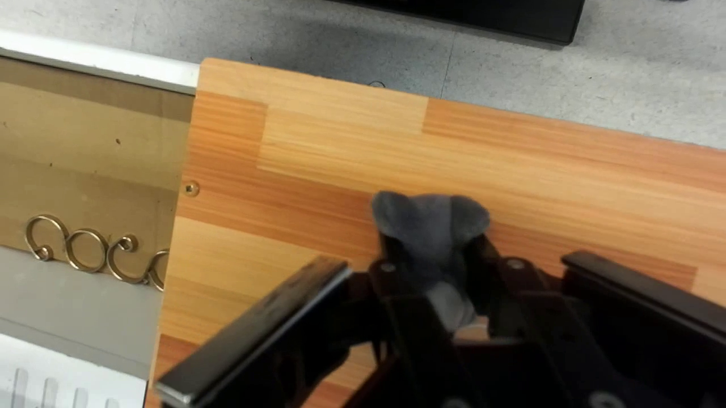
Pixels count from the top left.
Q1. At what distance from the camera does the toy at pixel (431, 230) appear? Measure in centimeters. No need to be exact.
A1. 16 cm

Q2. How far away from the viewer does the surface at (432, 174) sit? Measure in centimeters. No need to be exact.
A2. 19 cm

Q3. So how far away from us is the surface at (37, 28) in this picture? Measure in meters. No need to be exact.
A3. 0.84 m

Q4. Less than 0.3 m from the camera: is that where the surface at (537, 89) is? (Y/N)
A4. N

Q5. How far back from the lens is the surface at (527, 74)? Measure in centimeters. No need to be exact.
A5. 71 cm

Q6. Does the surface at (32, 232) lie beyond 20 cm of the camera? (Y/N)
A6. Y

